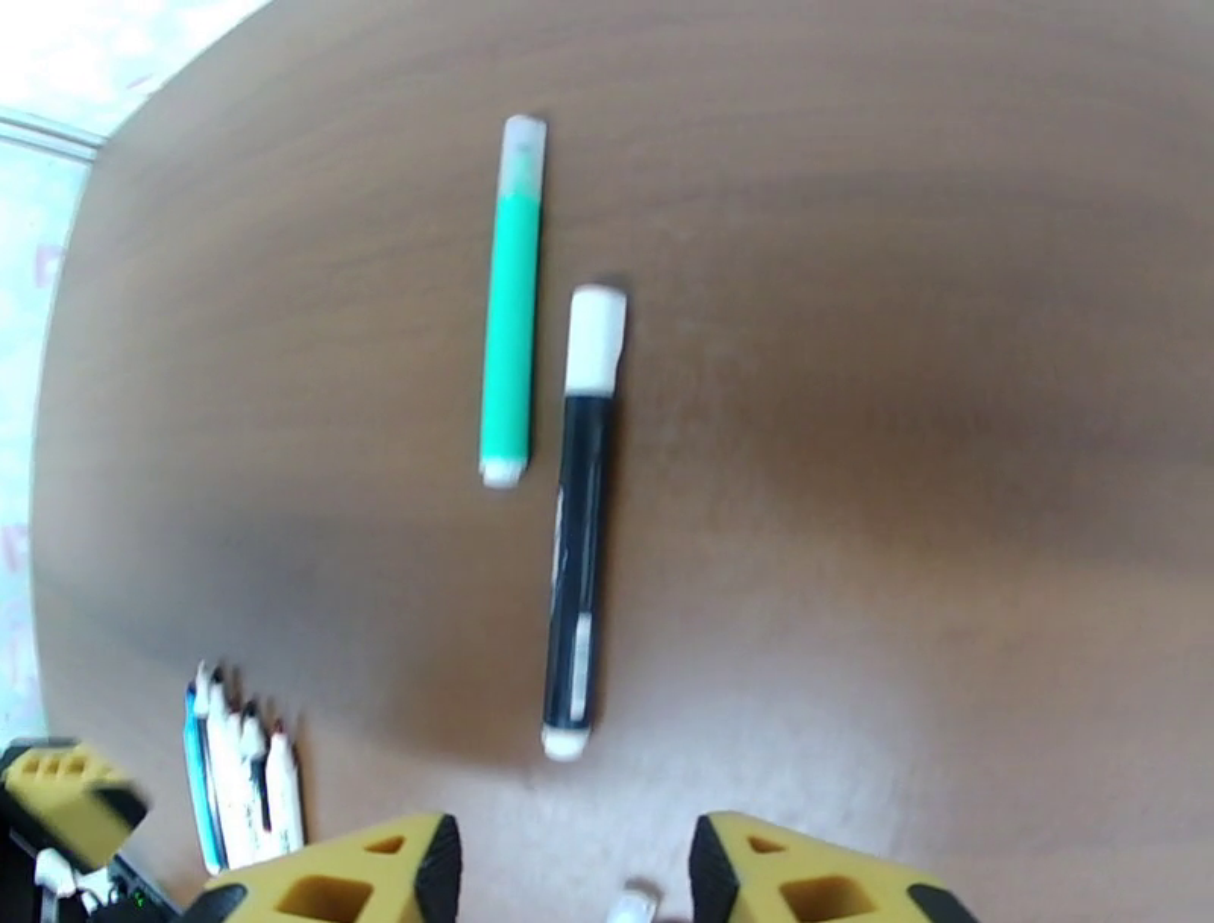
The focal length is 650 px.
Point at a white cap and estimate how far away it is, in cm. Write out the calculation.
Pixel: (597, 342)
Opposite edges: (568, 338), (622, 342)
Size in pixels = √((622 − 568)² + (342 − 338)²) = 54 px
Physical size ≈ 1.7 cm
Depth = focal length × physical size / size in pixels = 650 × 1.7 / 54 = 20.5 cm
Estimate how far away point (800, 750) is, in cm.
17.8
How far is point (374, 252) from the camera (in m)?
0.24
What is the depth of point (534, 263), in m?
0.21
